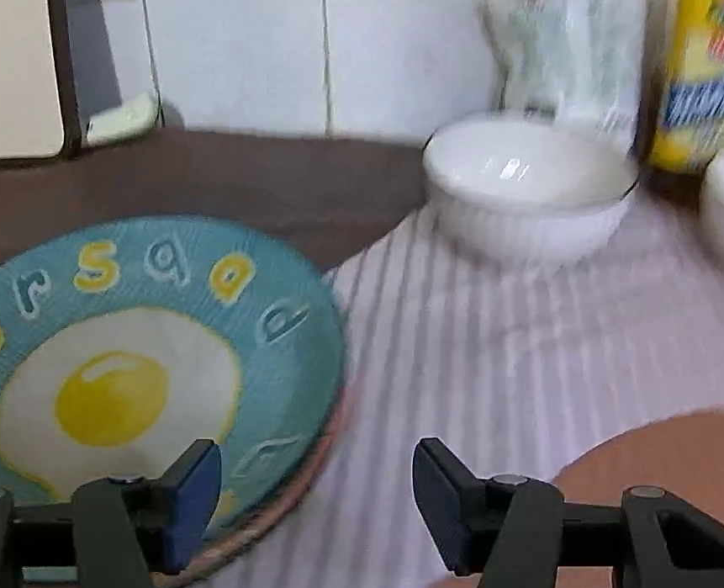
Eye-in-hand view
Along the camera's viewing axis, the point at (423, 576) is 0.200 meters out.
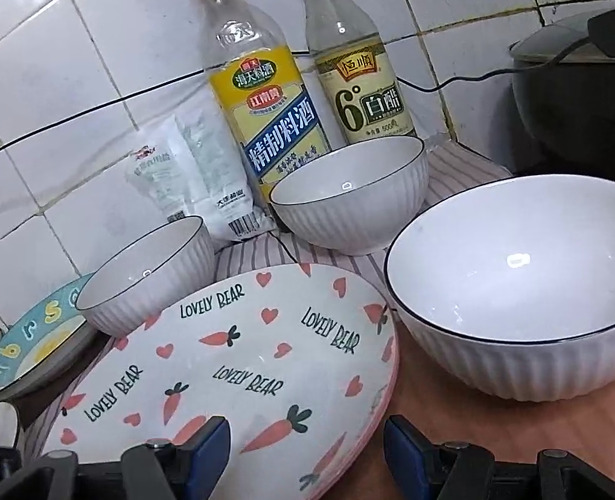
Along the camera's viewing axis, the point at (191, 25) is 0.395 meters out.
